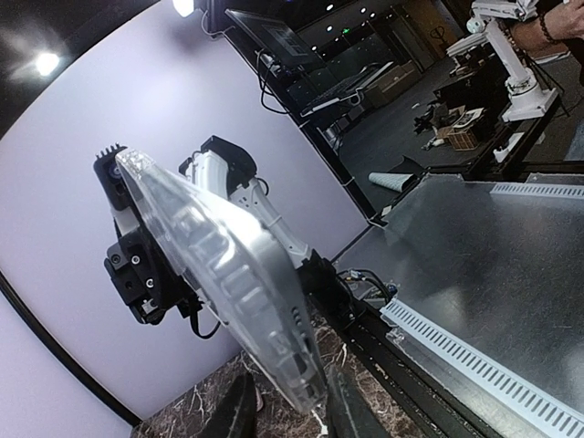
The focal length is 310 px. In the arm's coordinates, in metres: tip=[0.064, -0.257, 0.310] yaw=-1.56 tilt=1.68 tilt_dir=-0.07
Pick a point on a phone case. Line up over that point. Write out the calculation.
Phone case: at (228, 265)
Spot straight below the gripper: below the image
Gap right in the image ≈ 0.020 m
Gap up in the image ≈ -0.015 m, ignoring height (the point only appears above the landing spot because of the viewpoint)
Image right, in the arm's axes = (cos(yaw), sin(yaw)) = (cos(-1.56), sin(-1.56)) = (0.011, -1.000)
Image up, in the arm's axes = (-sin(yaw), cos(yaw)) = (1.000, 0.011)
Move = gap right × image right + gap up × image up = 0.020 × (0.011, -1.000) + (-0.015) × (1.000, 0.011) = (-0.015, -0.020) m
New position = tip + move = (0.064, -0.257) + (-0.015, -0.020) = (0.049, -0.277) m
Distance to move = √((-0.015)² + (-0.020)²) = 0.025 m
Lined up to begin with (within 0.02 m)? 0.025 ≥ 0.02, so no
